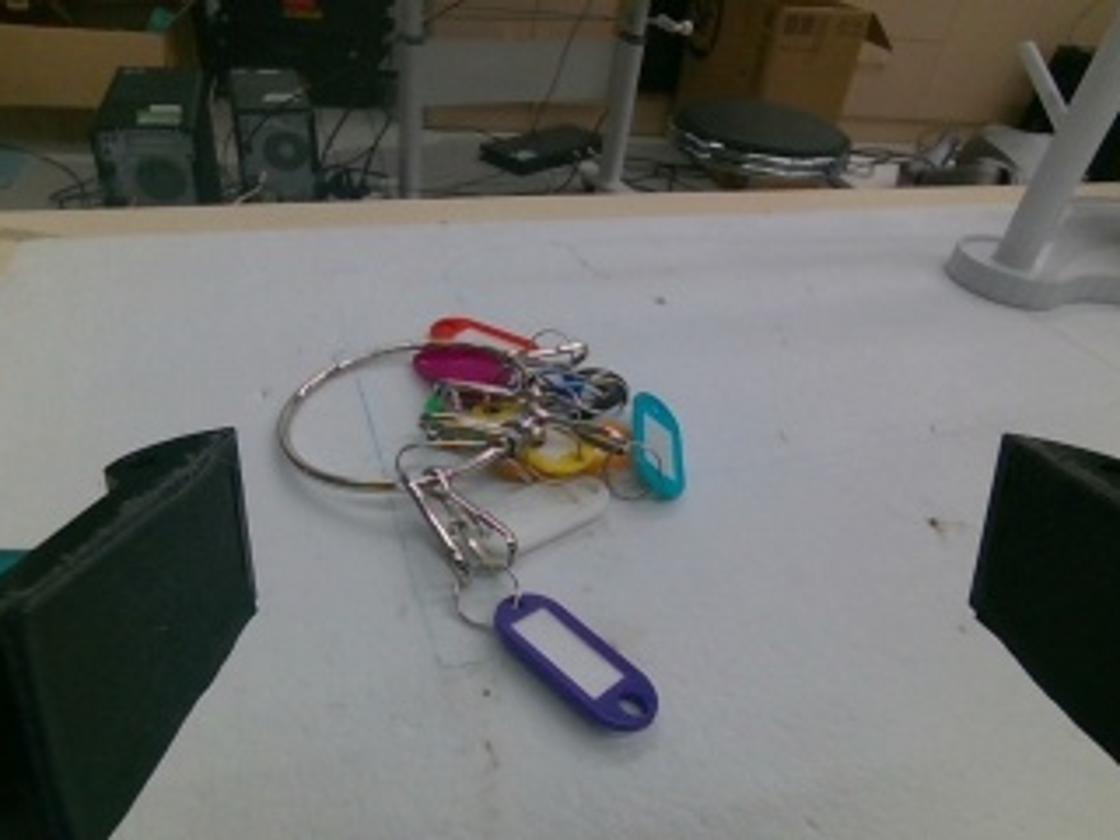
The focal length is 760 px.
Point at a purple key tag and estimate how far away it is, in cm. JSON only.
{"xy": [568, 656], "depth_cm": 19.3}
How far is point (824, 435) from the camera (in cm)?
28.5
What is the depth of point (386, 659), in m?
0.190
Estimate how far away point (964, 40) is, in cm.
265.9
